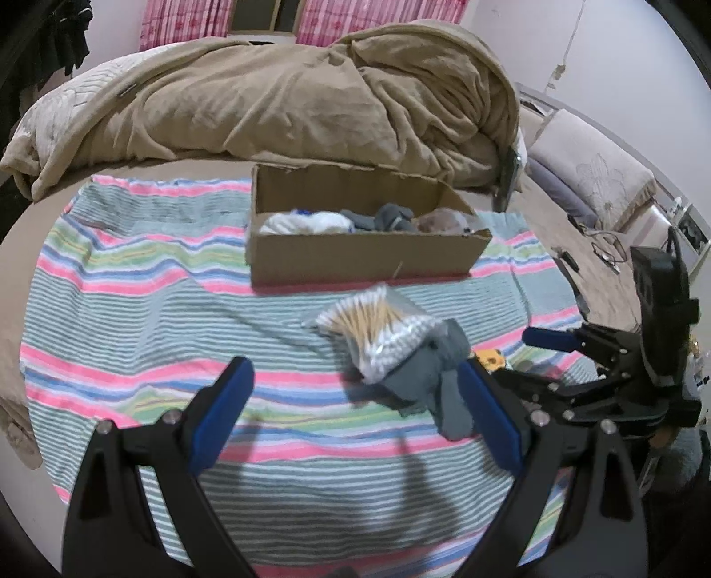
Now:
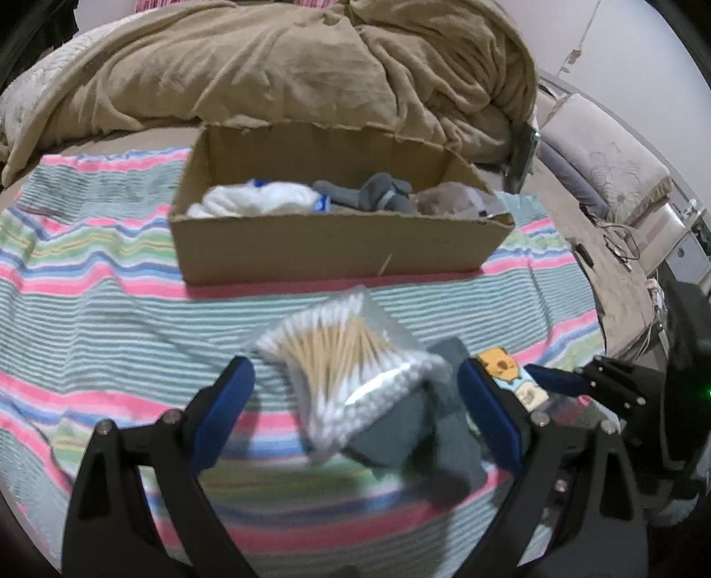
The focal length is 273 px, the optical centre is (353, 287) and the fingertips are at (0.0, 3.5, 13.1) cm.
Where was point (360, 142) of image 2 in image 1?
[373, 179]
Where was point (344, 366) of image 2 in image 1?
[379, 327]
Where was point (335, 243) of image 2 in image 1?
[364, 254]
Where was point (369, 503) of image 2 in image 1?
[397, 433]
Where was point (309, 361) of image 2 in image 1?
[356, 328]
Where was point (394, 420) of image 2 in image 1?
[413, 365]
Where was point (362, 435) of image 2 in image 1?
[391, 377]
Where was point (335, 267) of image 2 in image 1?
[362, 272]
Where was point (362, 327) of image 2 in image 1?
[388, 306]
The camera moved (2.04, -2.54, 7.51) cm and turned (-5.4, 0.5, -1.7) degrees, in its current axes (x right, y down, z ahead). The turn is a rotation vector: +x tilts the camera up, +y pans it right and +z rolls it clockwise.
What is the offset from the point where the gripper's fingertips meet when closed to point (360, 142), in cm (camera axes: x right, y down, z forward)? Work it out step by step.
Match in image 1: (373, 179)
Lens distortion: too large to triangulate
Depth by eye ≈ 22.9 cm
Right of the camera ≈ 0.6 cm
Down from the camera ≈ -13.6 cm
From the fingertips = (right, down, depth) - fingertips = (0.6, -13.6, 22.9) - (0.0, 3.5, 13.1) = (0.6, -17.1, 9.8) cm
Between the fingers? no
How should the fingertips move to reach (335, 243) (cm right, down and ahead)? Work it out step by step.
Match in image 1: (364, 254)
Lens distortion: small
With the camera's turn undone = (364, 254) rotated by (5.4, -0.5, 1.7) degrees = (363, 228)
Shift in x = 363 - 335 = 28 px
Pixels from centre = 363 - 353 = 10 px
Depth = (focal length × move right - pixels from centre × move ahead) / shift = (273 × 2.04 - 10 × 7.51) / 28 = (556.92 - 75.1) / 28 = 481.82 / 28 = 17.2 cm
Right of the camera = (x - centre x) × depth / focal length = (335 - 353) × 17.2 / 273 = -1.1 cm
Down from the camera = (y - centre y) × depth / focal length = (243 - 287) × 17.2 / 273 = -2.8 cm
From the fingertips = (right, down, depth) - fingertips = (-1.1, -2.8, 17.2) - (0.0, 3.5, 13.1) = (-1.1, -6.3, 4.1) cm
Between the fingers? no
